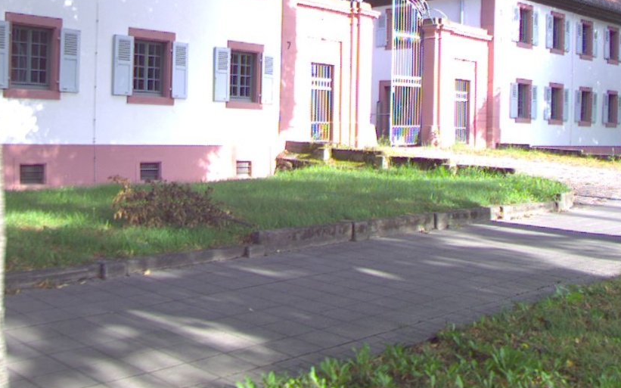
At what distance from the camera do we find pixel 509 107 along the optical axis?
31234 millimetres

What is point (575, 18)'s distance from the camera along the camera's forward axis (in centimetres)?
3532

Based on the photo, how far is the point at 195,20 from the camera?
1858cm

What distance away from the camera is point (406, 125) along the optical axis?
3327cm

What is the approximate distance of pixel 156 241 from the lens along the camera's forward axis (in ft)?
24.8

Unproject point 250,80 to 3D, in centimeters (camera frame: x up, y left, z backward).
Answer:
(303, 167, -2076)

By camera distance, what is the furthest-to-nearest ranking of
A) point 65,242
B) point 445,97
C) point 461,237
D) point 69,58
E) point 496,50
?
1. point 496,50
2. point 445,97
3. point 69,58
4. point 461,237
5. point 65,242

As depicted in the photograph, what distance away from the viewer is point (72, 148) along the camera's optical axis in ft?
52.8

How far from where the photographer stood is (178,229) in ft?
27.4

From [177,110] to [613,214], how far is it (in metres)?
9.99

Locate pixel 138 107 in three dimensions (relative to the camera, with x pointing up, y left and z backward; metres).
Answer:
(1.96, 4.08, -17.43)

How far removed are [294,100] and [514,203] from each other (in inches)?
412

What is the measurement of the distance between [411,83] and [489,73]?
15.3 ft

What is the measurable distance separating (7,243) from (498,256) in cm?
511

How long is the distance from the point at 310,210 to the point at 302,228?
1.35 meters

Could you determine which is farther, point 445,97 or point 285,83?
point 445,97

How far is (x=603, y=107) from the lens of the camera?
37.9 m

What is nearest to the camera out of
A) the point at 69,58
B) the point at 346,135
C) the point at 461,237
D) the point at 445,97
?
the point at 461,237

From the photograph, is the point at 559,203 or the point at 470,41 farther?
the point at 470,41

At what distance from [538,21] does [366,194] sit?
23.2 metres

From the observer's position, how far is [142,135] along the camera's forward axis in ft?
57.8

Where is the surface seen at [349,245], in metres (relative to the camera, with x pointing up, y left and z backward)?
(-0.54, -0.41, -8.64)

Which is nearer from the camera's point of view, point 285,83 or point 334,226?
point 334,226
